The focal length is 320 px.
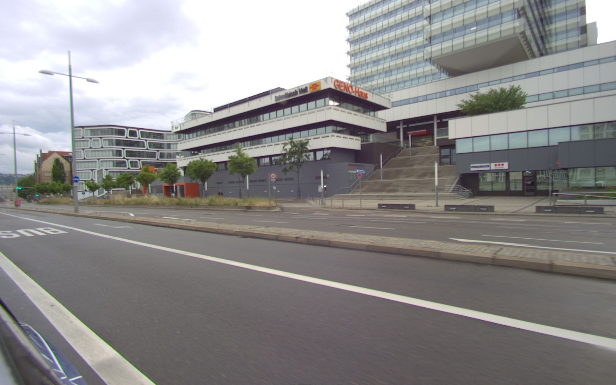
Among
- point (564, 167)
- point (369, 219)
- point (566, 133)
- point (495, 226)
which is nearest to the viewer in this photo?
point (495, 226)

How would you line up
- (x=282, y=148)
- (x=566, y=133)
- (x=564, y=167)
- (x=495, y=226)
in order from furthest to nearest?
(x=282, y=148) → (x=566, y=133) → (x=564, y=167) → (x=495, y=226)

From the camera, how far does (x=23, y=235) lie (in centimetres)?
1192

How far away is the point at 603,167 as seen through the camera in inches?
1104

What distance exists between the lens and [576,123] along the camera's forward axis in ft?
103

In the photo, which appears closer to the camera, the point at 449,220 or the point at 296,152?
the point at 449,220

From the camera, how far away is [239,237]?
10.4 metres

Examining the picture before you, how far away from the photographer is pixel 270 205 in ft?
94.3

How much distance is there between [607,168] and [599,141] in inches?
97.5

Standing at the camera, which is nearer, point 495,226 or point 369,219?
point 495,226

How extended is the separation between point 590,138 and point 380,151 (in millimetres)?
27186

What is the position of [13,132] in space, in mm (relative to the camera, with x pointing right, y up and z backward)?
(-49344, 9788, -54583)

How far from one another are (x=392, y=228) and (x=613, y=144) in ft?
90.0

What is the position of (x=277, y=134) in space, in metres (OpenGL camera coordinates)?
(-4.95, 10.45, -60.54)

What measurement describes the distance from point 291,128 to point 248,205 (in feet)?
87.8

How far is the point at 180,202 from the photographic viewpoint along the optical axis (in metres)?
39.4

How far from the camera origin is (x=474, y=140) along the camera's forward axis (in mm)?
38111

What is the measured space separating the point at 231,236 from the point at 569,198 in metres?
29.9

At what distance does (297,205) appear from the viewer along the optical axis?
109ft

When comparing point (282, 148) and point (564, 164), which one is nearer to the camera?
point (564, 164)

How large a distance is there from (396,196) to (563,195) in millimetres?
15943

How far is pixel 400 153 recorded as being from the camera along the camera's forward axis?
193 feet

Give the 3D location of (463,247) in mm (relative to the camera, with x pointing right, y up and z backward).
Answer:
(3510, -1197, -7030)
